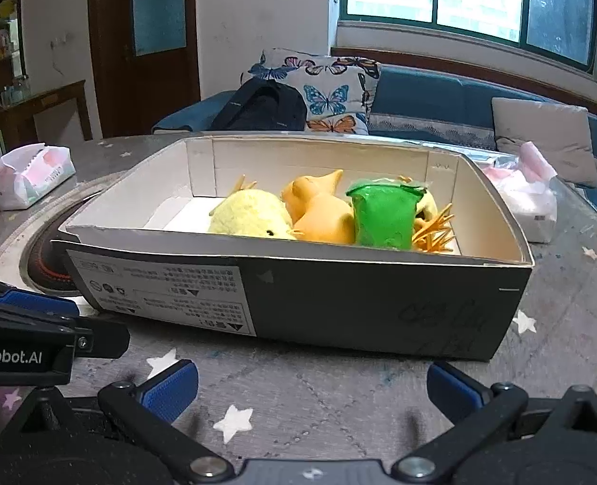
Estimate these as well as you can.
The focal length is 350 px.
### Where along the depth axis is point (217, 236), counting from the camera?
16.7 cm

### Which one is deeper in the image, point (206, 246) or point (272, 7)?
point (272, 7)

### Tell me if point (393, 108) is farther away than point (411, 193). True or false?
true

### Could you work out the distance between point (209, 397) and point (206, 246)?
7.8 cm

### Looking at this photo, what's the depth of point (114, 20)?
188.7 cm

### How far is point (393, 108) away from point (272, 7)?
88.8 cm

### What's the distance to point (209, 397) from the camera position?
16.8 cm

